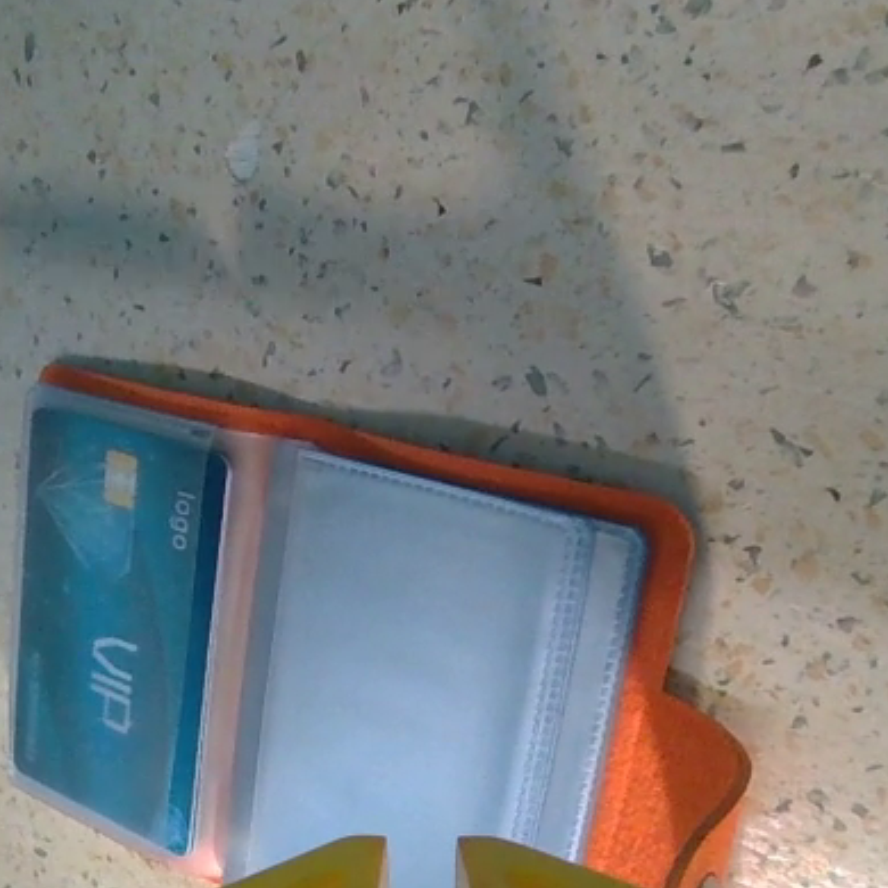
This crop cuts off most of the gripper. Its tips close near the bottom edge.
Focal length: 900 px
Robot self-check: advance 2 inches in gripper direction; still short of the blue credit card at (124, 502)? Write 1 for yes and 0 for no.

1

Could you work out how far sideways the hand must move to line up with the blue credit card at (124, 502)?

left 2 inches

